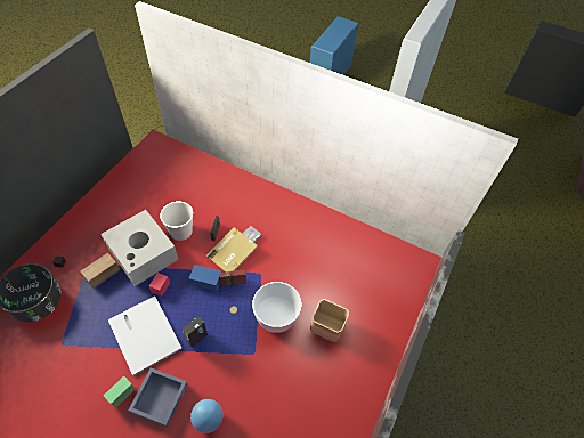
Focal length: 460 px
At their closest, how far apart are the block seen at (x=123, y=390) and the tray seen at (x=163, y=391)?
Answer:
~0.016 m
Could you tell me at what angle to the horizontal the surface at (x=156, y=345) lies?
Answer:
~0 deg
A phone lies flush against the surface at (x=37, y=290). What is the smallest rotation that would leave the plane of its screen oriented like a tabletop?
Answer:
~0 deg
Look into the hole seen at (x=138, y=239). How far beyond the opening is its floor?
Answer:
~0.047 m
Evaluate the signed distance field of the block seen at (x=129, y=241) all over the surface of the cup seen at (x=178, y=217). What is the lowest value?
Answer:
~0.013 m
